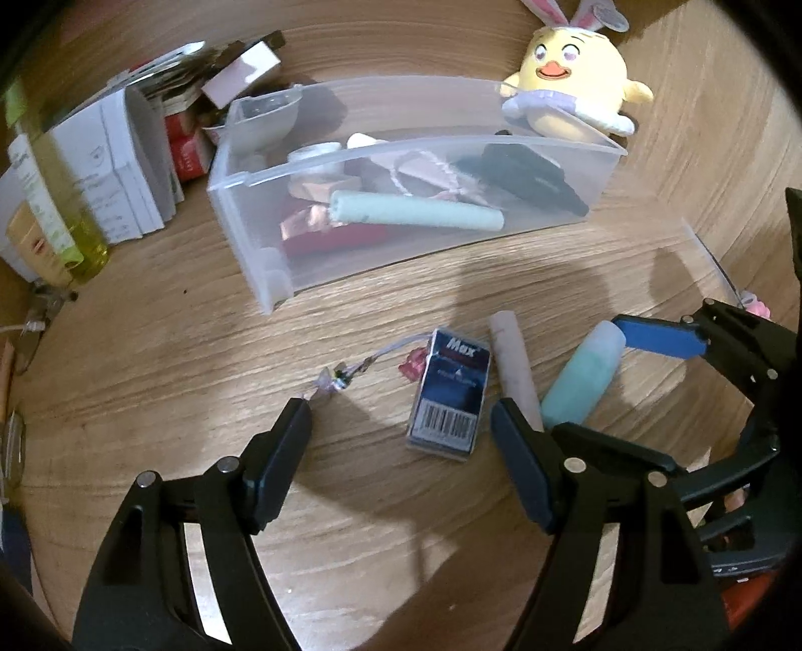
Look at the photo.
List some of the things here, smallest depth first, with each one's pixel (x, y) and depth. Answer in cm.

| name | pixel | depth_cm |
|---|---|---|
| dark blue small box | [444, 421] | 11.1 |
| clear plastic bin | [451, 139] | 11.5 |
| white chalk stick | [509, 348] | 13.4 |
| red box | [350, 236] | 14.2 |
| red box | [192, 155] | 20.1 |

